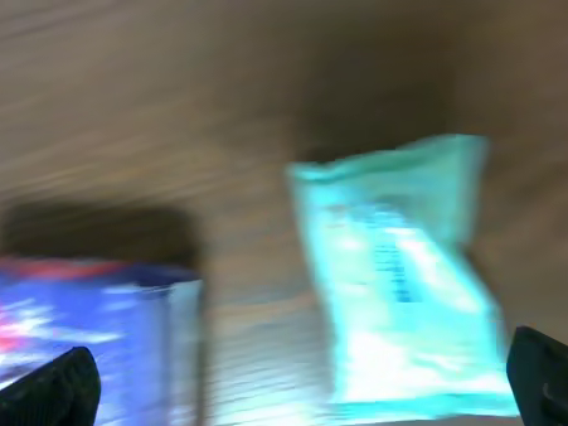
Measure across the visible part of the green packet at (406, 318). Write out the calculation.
Actual size ≈ 13.0 cm
Opposite edges: (386, 151), (418, 419)
Size in the image = √((418 − 386)² + (419 − 151)²) = 270 px
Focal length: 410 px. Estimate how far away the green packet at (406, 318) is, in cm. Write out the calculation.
Depth = focal length × actual size ÷ size in the image = 410 × 13.0 ÷ 270 = 19.7 cm
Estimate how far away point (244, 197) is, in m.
0.215
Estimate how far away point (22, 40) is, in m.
0.232
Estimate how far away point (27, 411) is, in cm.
6.9
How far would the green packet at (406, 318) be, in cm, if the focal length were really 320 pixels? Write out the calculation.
Depth = focal length × actual size ÷ size in the image = 320 × 13.0 ÷ 270 = 15.4 cm
